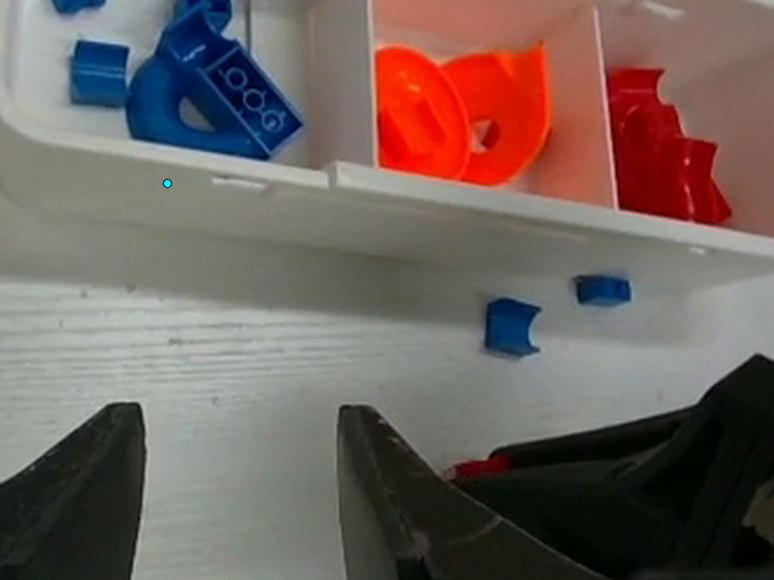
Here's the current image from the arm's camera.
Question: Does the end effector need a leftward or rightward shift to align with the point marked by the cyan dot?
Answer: Left

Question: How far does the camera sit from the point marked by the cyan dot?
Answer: 225 millimetres

